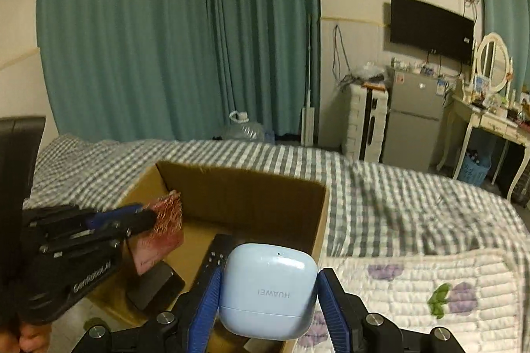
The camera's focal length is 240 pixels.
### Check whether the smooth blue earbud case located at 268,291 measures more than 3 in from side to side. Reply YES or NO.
NO.

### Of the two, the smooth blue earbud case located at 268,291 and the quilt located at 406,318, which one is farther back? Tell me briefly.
The quilt sits farther back.

